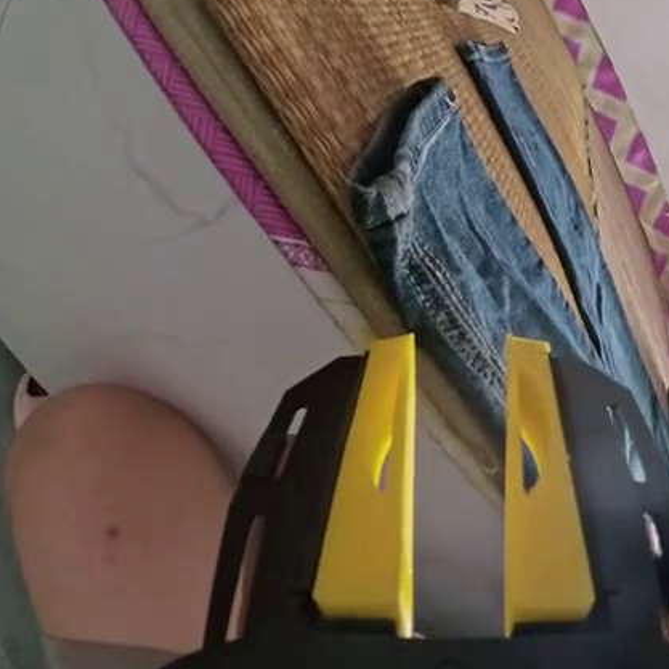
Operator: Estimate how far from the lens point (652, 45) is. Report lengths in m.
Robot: 2.069
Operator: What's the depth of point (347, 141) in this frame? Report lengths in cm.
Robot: 36.0
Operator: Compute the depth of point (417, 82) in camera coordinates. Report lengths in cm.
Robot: 46.1
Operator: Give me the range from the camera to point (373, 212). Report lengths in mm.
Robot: 355
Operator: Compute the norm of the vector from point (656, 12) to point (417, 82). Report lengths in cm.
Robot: 296.2
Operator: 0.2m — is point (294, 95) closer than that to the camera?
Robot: no
